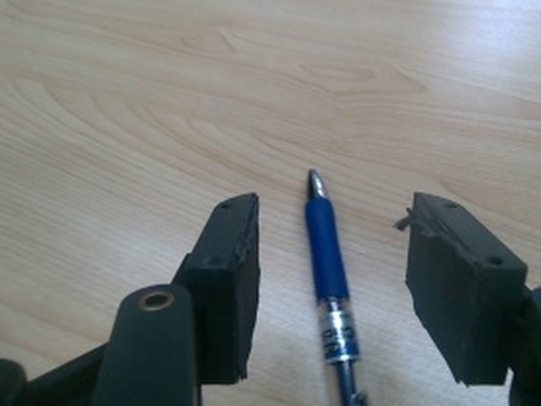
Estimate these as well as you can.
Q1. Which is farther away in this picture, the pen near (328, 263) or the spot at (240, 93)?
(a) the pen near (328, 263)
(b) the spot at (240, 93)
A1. (b) the spot at (240, 93)

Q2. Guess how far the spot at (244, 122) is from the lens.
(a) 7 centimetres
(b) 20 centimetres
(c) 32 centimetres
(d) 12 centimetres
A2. (b) 20 centimetres

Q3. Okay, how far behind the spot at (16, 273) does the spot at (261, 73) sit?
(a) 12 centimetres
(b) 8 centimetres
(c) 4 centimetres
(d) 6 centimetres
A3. (c) 4 centimetres

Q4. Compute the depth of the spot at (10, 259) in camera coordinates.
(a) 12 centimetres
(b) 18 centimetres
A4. (b) 18 centimetres

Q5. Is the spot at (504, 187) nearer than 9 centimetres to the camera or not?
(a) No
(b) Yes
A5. (a) No

